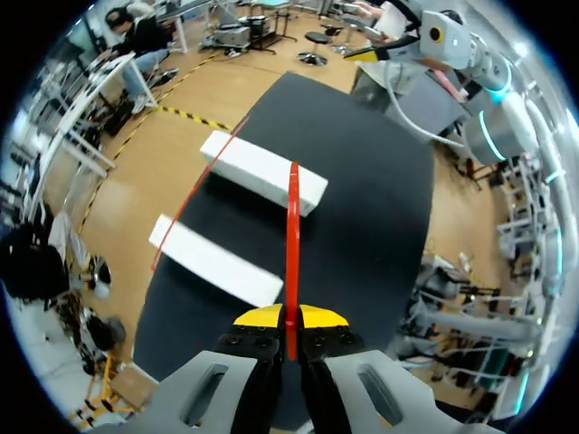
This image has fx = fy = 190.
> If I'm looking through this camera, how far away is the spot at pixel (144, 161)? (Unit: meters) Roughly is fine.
1.18 meters
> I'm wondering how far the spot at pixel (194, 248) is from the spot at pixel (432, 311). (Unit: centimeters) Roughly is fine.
134 centimeters
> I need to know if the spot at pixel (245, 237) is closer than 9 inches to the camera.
no
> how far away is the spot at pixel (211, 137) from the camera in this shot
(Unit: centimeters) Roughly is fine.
36 centimeters
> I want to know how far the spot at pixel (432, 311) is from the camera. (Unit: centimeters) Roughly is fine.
90 centimeters
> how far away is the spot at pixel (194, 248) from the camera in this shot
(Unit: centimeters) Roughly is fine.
32 centimeters
